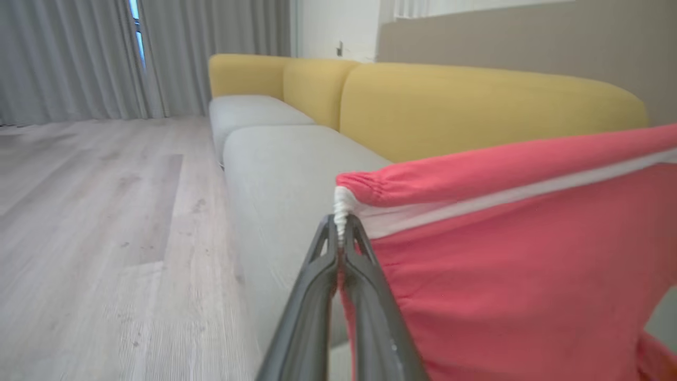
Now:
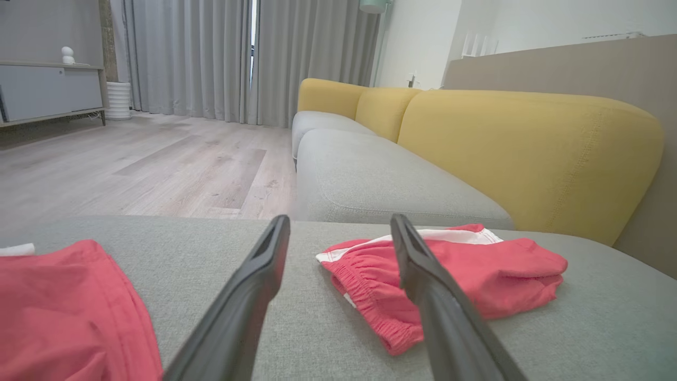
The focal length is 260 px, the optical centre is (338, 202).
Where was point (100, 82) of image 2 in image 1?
out of view
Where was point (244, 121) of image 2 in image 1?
[148, 116]
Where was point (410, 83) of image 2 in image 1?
[339, 51]
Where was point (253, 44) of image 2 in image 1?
[136, 17]
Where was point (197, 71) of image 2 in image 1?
[68, 61]
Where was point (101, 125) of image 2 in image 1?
out of view
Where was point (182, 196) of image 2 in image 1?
[77, 259]
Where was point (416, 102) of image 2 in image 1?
[354, 79]
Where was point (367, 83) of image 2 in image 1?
[288, 50]
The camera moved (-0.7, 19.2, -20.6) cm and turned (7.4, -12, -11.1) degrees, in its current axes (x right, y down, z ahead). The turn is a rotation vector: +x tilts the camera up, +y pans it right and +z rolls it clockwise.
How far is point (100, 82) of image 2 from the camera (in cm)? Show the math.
Same point in image 1: out of view, so can't triangulate
Estimated depth ≈ 208.1 cm
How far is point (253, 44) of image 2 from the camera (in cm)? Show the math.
Same point in image 1: (136, 17)
Lens distortion: too large to triangulate
Estimated depth ≈ 305.3 cm
